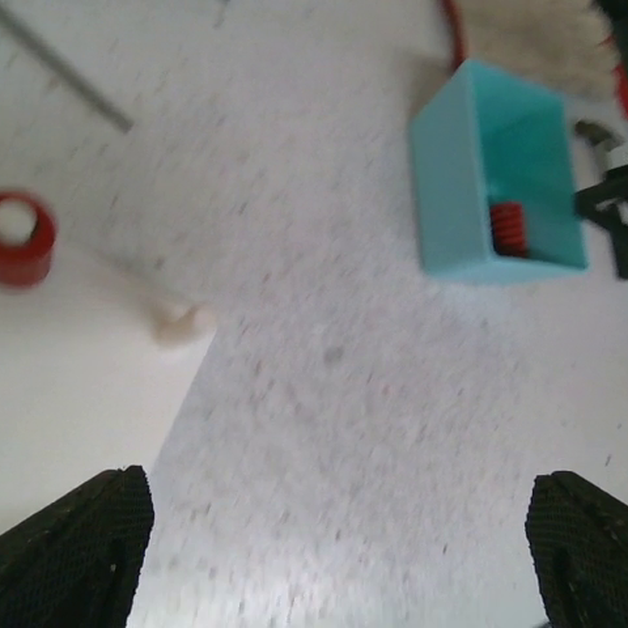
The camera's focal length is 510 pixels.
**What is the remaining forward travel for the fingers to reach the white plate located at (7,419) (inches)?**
About 4.4 in.

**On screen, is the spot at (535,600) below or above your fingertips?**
Below.

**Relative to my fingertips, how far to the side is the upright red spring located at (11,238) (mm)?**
Left: 125 mm.

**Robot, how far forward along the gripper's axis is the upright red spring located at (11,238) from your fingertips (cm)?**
About 11.0 cm.

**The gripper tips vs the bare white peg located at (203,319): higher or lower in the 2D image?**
Lower.

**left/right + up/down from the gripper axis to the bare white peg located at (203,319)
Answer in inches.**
Left: 2.4 in, then down: 0.9 in.

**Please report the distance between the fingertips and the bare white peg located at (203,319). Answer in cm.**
About 13.9 cm.

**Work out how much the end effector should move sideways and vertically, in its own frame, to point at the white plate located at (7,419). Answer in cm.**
Left: 15.3 cm, then down: 6.7 cm.

